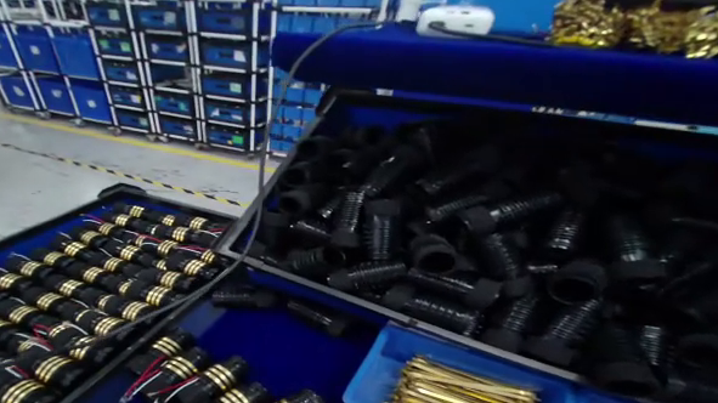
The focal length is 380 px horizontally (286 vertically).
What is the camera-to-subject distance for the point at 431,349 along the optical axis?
0.466 metres

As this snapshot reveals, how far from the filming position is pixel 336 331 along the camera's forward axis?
47.0 centimetres

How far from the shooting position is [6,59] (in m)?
3.913

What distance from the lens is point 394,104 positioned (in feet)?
2.106

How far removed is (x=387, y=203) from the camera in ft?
1.560

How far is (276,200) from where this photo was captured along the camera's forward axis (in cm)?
51.1

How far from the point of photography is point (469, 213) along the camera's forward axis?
0.443 meters

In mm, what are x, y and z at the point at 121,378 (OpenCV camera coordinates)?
(-265, 264, 341)

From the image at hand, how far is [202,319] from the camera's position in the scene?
1.550ft

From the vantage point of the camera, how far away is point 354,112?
639 millimetres

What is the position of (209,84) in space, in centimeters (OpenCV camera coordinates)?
(-117.2, -119.6, 308.4)

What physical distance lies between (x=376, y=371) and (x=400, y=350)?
0.221 feet

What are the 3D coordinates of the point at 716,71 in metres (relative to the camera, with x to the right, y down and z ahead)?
(0.282, -0.130, 0.441)
